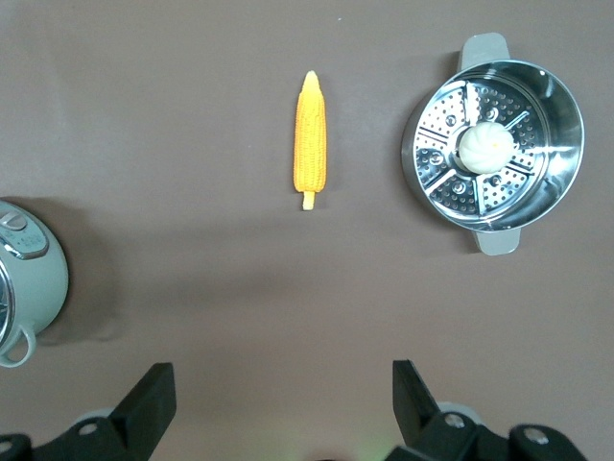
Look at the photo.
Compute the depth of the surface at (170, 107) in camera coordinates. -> 58.8 cm.
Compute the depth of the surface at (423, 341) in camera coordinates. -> 65.0 cm.
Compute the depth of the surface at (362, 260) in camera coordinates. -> 62.7 cm.
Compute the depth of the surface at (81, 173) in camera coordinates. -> 60.9 cm.
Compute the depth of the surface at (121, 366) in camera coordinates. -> 66.8 cm.
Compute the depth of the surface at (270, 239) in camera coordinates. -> 62.3 cm.
